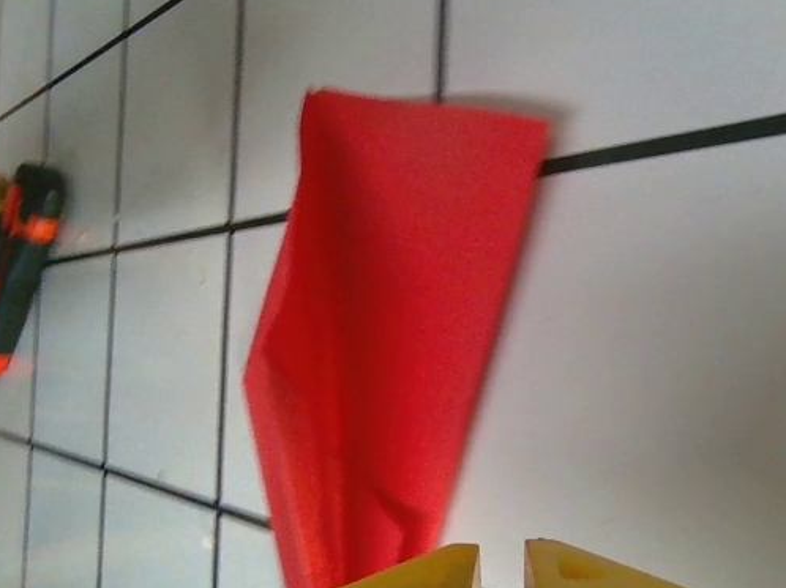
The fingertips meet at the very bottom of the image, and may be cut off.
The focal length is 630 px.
Relative to the gripper, the red paper @ (384, 303) is on the left.
The camera is separated from the red paper @ (384, 303) by 17cm.
